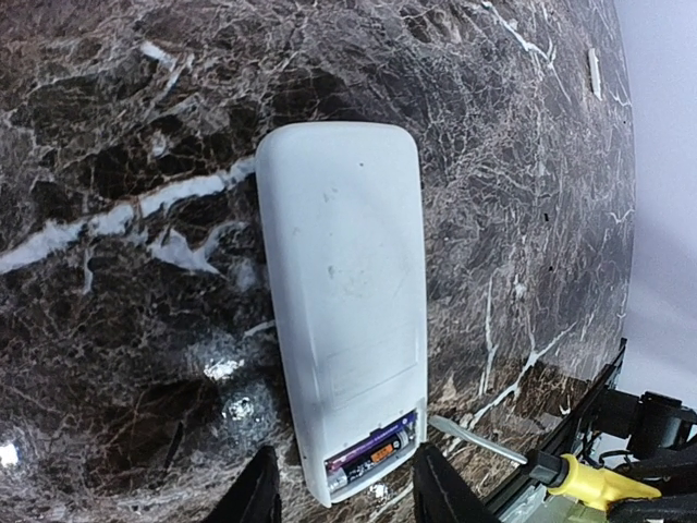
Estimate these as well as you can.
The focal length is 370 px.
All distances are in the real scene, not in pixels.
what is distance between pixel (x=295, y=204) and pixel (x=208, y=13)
63mm
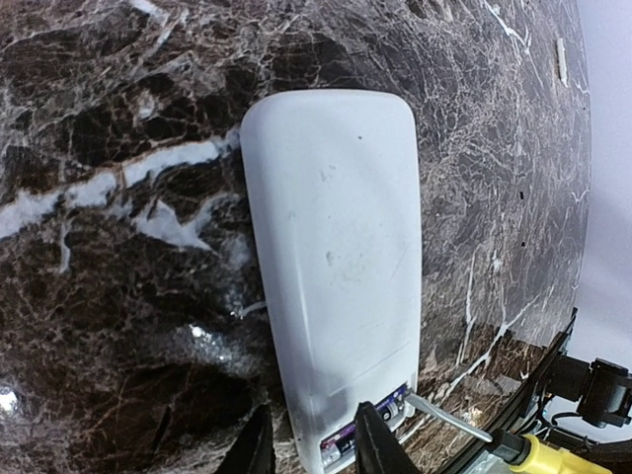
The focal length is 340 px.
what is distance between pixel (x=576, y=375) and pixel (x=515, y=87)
416mm
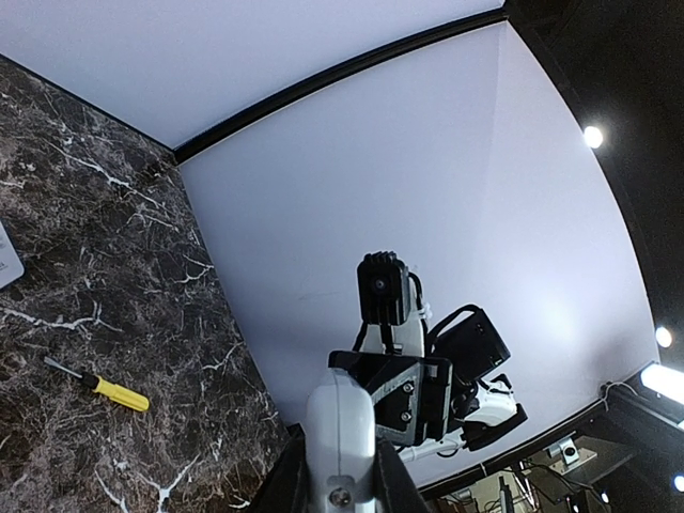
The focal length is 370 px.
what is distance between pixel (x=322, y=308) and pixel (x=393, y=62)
621mm
